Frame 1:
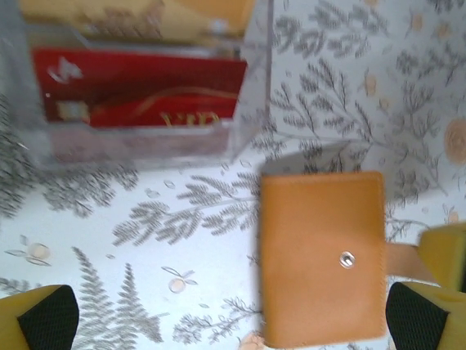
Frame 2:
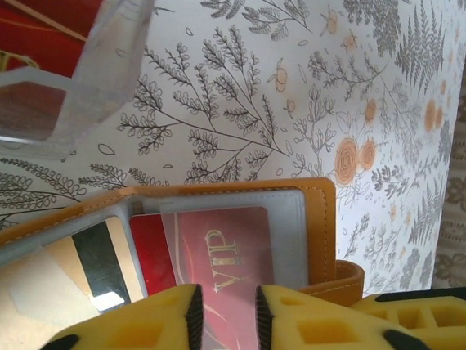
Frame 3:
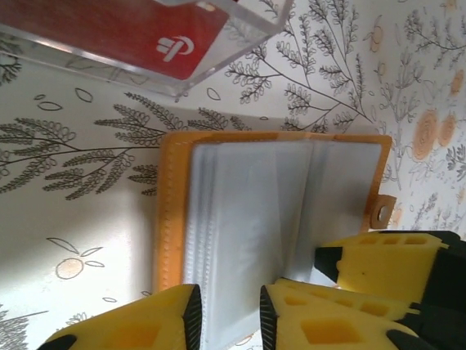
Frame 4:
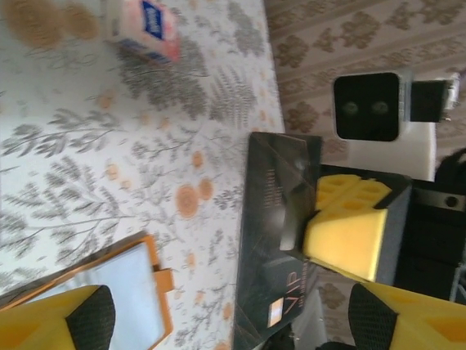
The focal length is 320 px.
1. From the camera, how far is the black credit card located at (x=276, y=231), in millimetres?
around 126mm
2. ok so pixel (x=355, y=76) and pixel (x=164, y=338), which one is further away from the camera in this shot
pixel (x=164, y=338)
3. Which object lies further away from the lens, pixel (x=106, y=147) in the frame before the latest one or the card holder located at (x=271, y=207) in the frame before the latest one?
the card holder located at (x=271, y=207) in the frame before the latest one
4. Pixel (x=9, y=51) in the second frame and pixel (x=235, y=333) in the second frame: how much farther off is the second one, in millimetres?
around 62mm
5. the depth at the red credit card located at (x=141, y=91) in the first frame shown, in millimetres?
around 135mm
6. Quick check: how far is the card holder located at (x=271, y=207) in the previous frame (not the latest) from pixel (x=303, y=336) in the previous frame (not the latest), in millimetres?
around 86mm
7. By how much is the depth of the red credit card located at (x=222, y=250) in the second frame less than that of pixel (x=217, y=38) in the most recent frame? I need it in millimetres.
342mm
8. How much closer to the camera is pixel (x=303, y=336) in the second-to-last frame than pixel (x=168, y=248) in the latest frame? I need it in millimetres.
270mm
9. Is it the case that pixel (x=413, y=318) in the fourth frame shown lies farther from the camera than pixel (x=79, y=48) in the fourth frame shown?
no
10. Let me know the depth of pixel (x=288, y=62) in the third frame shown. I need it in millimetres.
around 145mm
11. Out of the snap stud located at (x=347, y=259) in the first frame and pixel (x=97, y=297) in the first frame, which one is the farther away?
the snap stud located at (x=347, y=259) in the first frame
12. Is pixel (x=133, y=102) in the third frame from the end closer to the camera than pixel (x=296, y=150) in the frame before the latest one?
yes
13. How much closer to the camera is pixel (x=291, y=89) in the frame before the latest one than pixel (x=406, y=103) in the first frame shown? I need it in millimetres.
96mm
